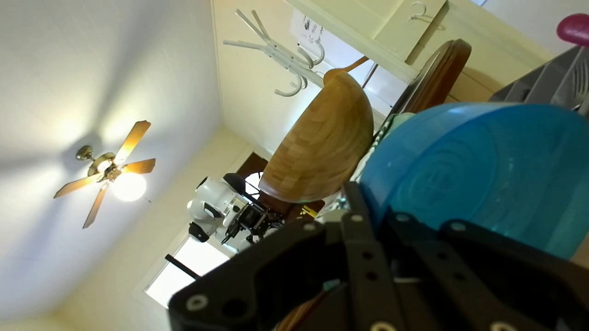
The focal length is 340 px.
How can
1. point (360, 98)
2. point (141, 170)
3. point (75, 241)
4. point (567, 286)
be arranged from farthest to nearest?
point (75, 241) > point (141, 170) > point (360, 98) > point (567, 286)

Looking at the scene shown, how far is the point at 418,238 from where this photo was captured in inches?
4.44

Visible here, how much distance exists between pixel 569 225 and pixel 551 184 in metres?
0.023

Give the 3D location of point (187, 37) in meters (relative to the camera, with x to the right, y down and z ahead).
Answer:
(-1.063, -1.250, 3.258)

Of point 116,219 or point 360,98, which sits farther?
point 116,219

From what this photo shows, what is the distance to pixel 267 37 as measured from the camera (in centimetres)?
143.9

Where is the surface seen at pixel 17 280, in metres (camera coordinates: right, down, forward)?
(-2.468, 1.005, 2.980)

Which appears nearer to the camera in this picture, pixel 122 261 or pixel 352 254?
pixel 352 254

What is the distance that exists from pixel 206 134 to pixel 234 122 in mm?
477

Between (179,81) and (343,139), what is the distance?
336.8 cm

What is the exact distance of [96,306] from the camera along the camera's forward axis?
425.8cm

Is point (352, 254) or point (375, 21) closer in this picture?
point (352, 254)

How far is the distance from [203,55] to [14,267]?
103.06 inches

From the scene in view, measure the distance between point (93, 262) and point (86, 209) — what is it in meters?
1.156

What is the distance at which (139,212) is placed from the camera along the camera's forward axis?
176.56 inches

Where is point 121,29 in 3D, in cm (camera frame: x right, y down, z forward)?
(-127.5, -99.9, 244.8)

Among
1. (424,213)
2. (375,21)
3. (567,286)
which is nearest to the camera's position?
(567,286)

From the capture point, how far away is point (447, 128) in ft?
0.436

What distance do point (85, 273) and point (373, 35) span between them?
178.09 inches

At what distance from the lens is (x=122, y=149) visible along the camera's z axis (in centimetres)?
269.8

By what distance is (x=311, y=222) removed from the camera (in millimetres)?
122

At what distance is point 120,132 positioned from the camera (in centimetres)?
309.9

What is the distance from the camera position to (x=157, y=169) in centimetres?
419.0
